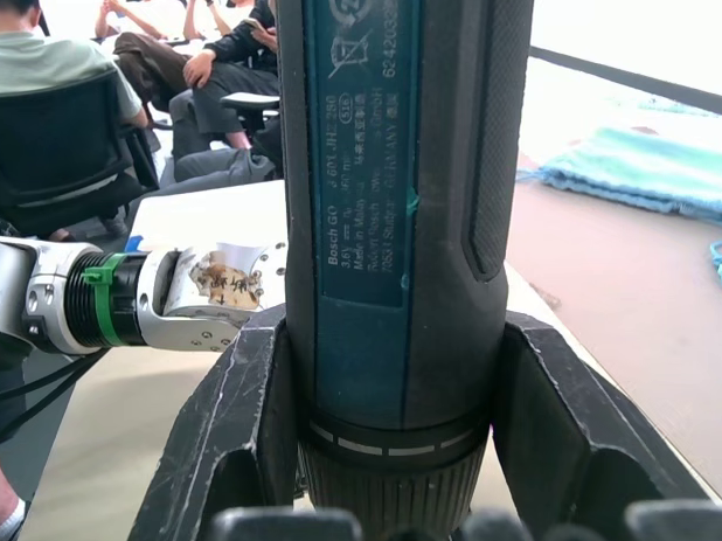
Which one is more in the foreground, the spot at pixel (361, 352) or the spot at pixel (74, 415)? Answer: The spot at pixel (361, 352)
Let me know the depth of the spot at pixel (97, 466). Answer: Around 0.282 m
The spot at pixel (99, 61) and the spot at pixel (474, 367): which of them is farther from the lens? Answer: The spot at pixel (99, 61)
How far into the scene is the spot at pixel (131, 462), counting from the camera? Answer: Around 0.286 m
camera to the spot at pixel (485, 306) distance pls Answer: Around 0.069 m
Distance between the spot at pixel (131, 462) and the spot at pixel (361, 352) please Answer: Around 0.281 m
